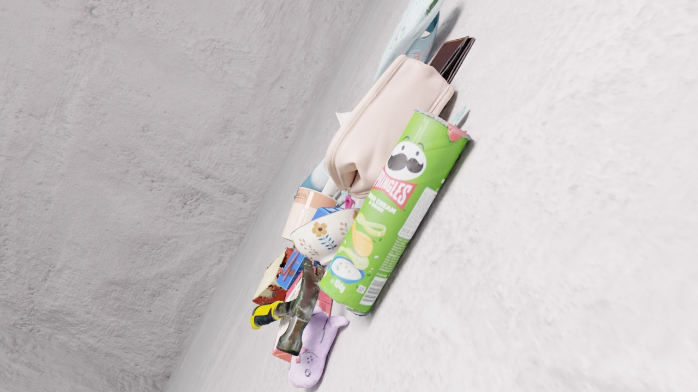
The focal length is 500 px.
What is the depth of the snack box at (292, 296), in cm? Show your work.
Edges: (315, 263), (287, 362)
Actual size parallel to the image plane ≈ 16.1 cm
Size in the image = √((315 − 287)² + (362 − 263)²) = 103 px
Depth = focal length × actual size / size in the image = 500 × 16.1 / 103 = 78.2 cm
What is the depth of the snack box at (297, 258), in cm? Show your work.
Edges: (336, 206), (281, 287)
Actual size parallel to the image plane ≈ 17.1 cm
Size in the image = √((336 − 281)² + (287 − 206)²) = 98 px
Depth = focal length × actual size / size in the image = 500 × 17.1 / 98 = 87.2 cm
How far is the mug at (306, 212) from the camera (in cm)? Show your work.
Edges: (309, 189), (290, 240)
Actual size parallel to the image plane ≈ 11.1 cm
Size in the image = √((309 − 290)² + (240 − 189)²) = 54 px
Depth = focal length × actual size / size in the image = 500 × 11.1 / 54 = 102.8 cm
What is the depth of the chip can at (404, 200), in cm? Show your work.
Edges: (445, 120), (338, 302)
Actual size parallel to the image plane ≈ 24.1 cm
Size in the image = √((445 − 338)² + (302 − 120)²) = 211 px
Depth = focal length × actual size / size in the image = 500 × 24.1 / 211 = 57.1 cm
